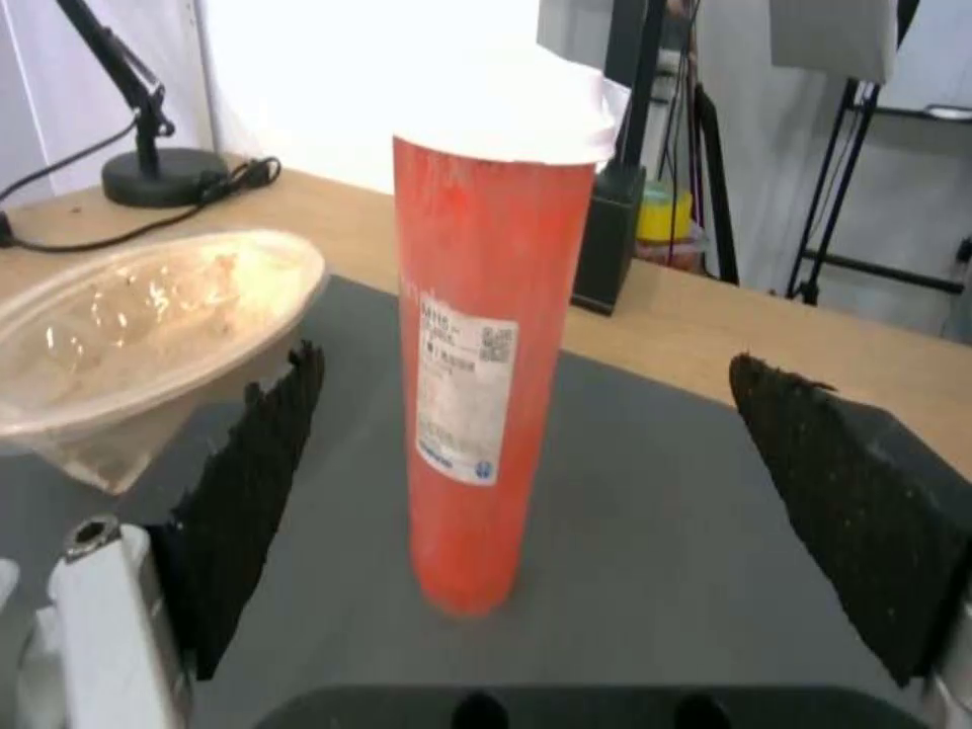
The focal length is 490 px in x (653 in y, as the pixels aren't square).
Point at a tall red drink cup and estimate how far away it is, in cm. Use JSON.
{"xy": [486, 366], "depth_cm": 17.7}
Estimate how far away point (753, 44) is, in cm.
238.4
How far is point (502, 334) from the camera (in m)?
0.172
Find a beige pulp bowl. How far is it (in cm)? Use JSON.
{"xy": [133, 335], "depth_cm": 32.2}
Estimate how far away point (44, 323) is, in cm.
27.8
